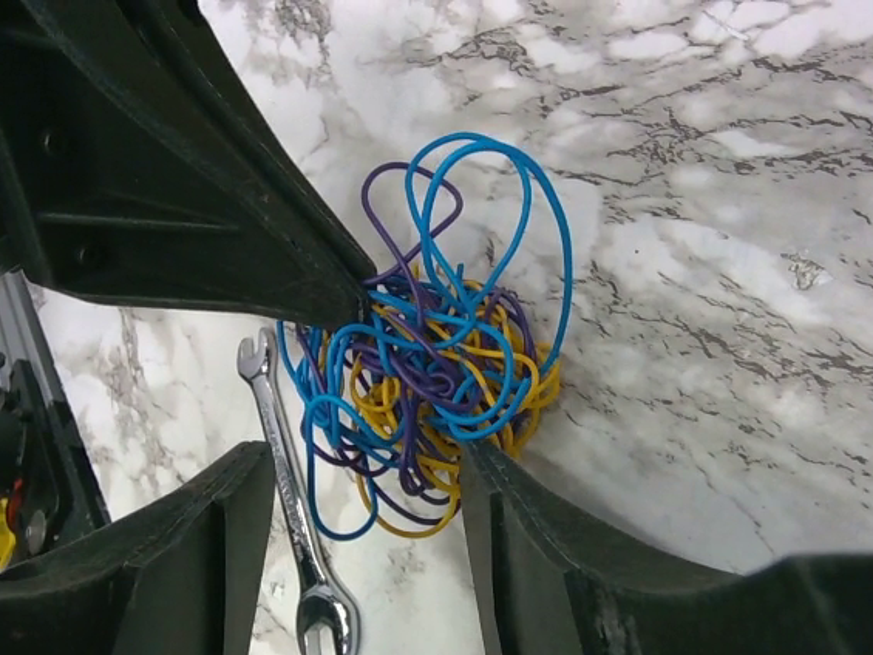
Question: Identify whether the small silver wrench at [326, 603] is left or right of the gripper in the image. Return JSON.
Answer: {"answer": "left"}

Question: the depth at the small silver wrench? Answer in inches. Return JSON.
Answer: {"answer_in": 8.5}

